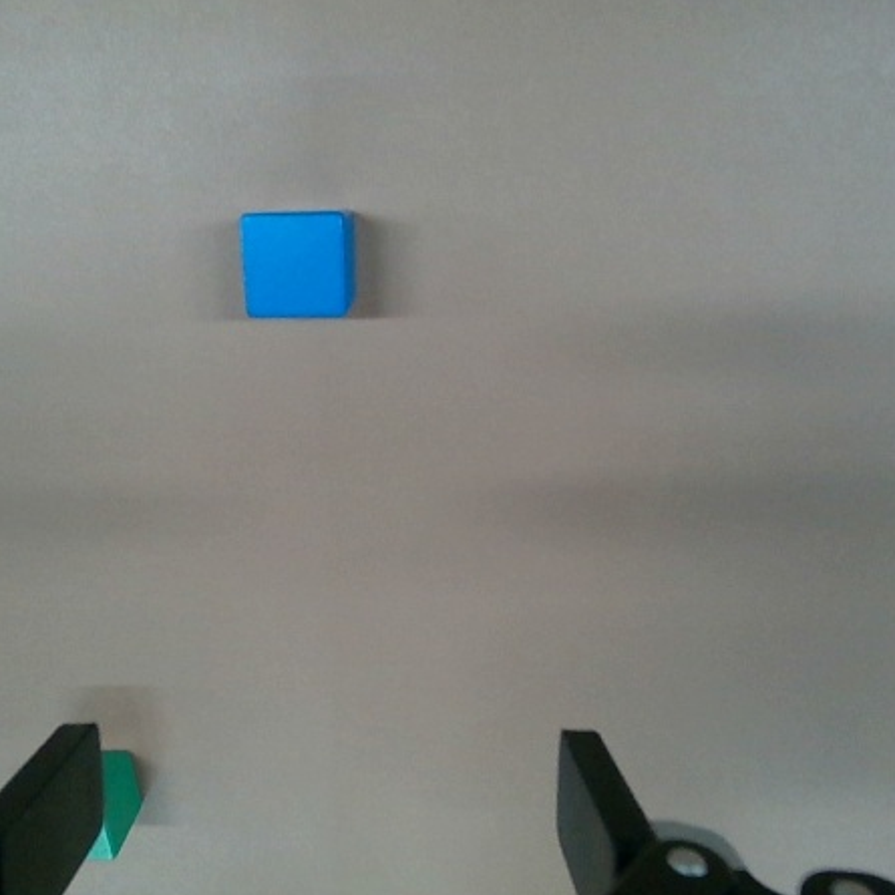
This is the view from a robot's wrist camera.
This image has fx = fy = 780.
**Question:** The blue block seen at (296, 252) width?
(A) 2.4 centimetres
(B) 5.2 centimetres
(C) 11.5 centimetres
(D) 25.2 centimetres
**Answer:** B

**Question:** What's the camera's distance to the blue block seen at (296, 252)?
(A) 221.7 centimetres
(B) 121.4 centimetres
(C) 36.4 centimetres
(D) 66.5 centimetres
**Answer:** C

